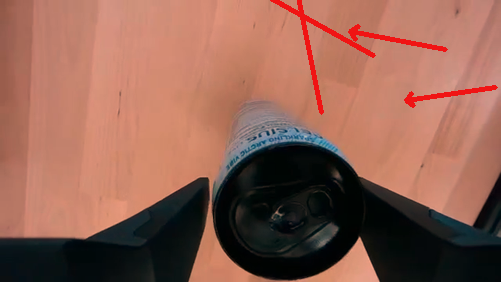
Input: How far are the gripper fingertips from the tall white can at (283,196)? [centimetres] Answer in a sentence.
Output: It measures 2.2 cm.
